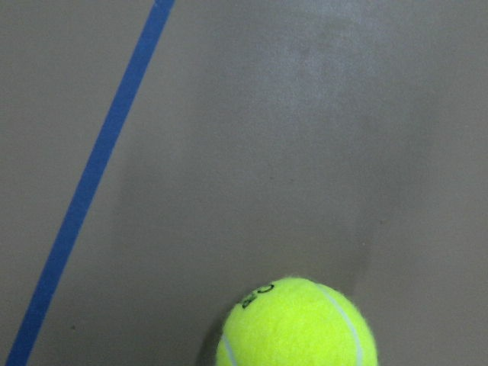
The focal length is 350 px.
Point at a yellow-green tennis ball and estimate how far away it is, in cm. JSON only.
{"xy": [295, 322], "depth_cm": 14.0}
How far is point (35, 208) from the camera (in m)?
0.189
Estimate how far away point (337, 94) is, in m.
0.198
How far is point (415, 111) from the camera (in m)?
0.200
